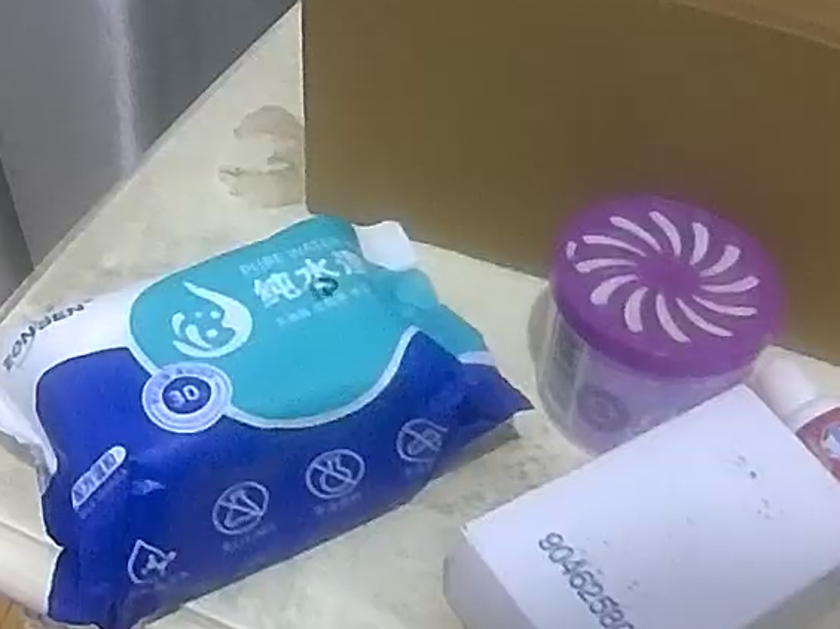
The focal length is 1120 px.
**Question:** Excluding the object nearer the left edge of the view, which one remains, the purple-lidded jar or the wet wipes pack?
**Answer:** the purple-lidded jar

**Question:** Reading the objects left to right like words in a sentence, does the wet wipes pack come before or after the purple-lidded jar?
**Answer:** before

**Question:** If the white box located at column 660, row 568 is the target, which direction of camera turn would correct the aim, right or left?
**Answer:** right

